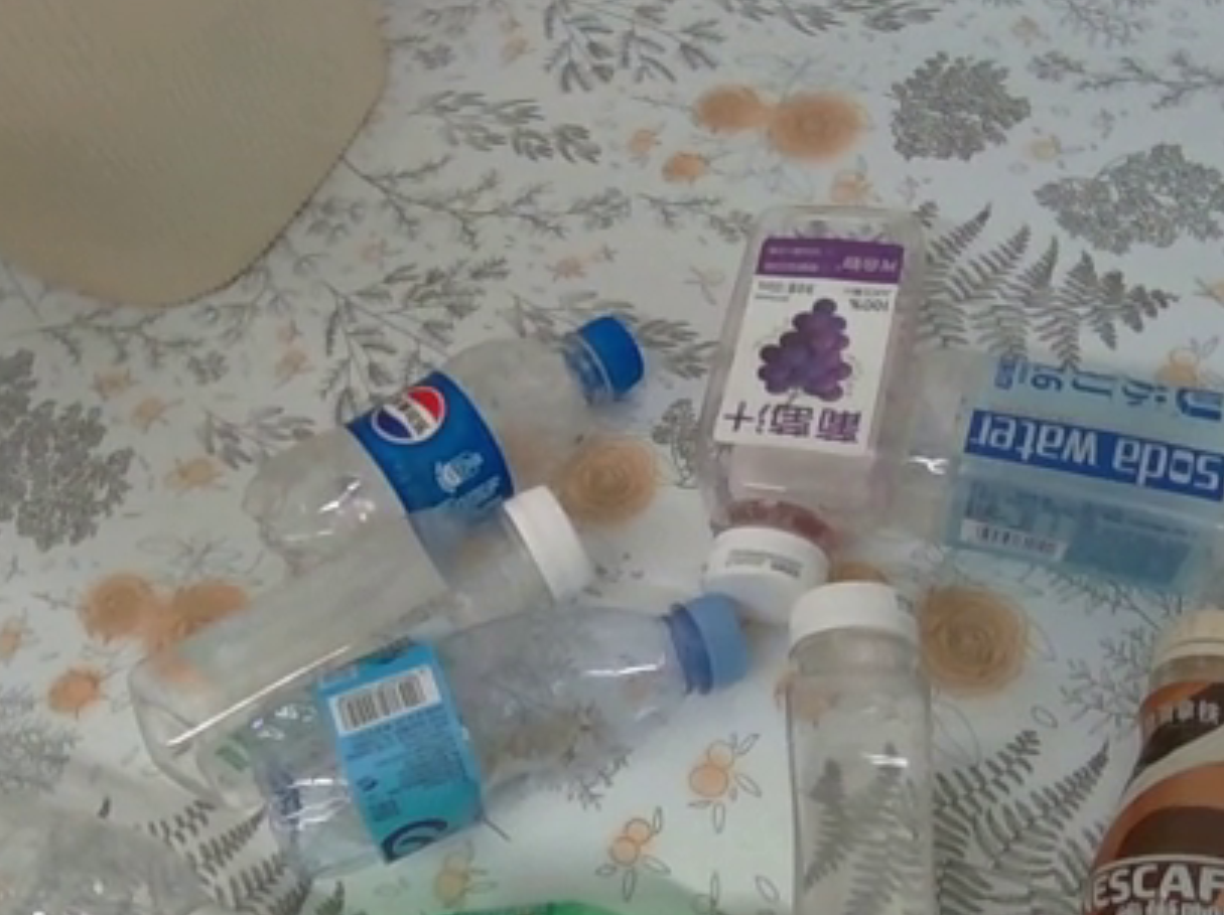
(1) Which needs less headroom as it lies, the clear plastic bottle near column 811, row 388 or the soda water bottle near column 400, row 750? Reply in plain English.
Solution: The clear plastic bottle is less tall.
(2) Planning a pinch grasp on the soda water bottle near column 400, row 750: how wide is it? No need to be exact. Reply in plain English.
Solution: I'd put it at 2 inches.
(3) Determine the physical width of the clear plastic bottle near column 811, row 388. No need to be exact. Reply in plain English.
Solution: I'd estimate 3 inches.
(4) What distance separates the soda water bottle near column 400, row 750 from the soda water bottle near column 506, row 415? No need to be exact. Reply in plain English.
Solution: Best guess: 6 inches.
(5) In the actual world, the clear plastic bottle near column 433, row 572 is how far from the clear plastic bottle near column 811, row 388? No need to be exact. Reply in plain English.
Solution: That's roughly 6 inches.
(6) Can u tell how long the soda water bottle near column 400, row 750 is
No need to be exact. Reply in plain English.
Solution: It comes to about 6 inches.
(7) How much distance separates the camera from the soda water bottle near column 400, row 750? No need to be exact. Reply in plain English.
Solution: Roughly 14 inches from the viewpoint.
